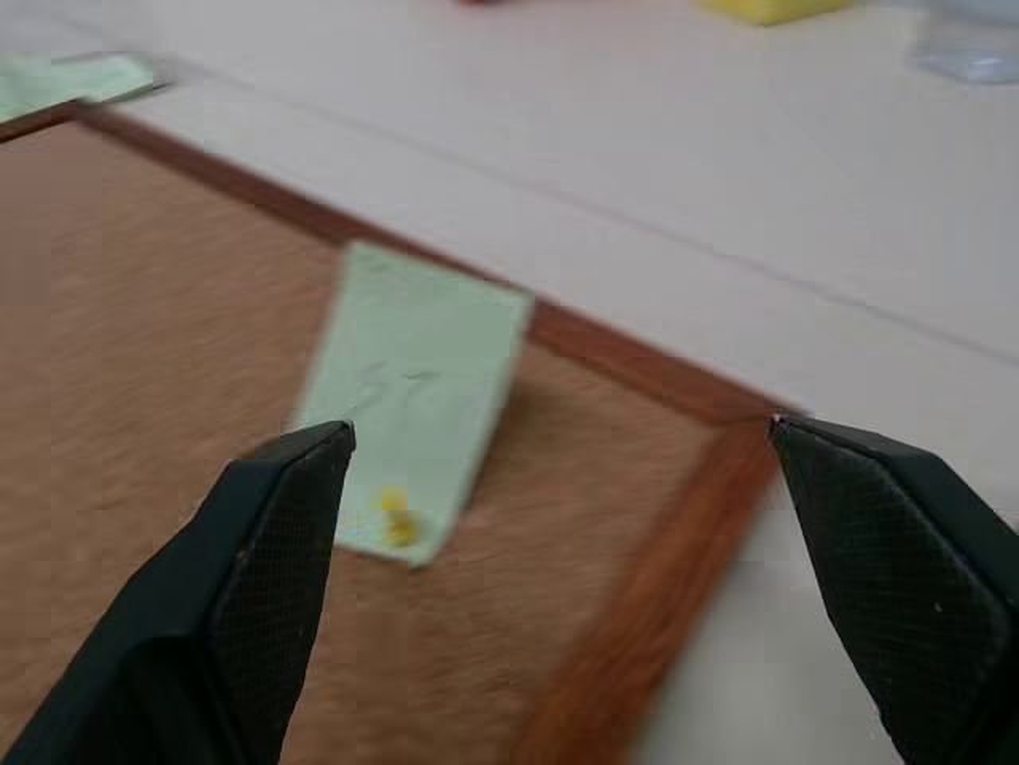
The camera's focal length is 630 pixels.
Measured across, the note comes to 0.049 m.
The overall length of the note works out to 0.072 m.
Along the camera's viewing axis, the yellow pin is 0.151 m out.
